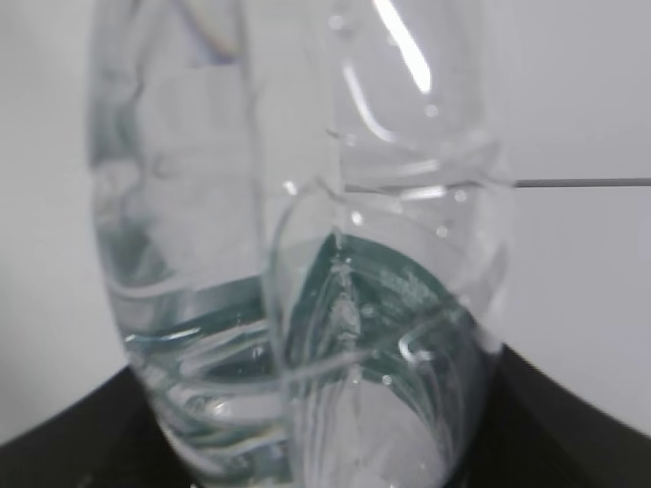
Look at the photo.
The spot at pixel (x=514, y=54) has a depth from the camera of 298 millimetres.
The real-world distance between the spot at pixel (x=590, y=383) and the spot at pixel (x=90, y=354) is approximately 291 millimetres.
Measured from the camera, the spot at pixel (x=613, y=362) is 289 millimetres away.
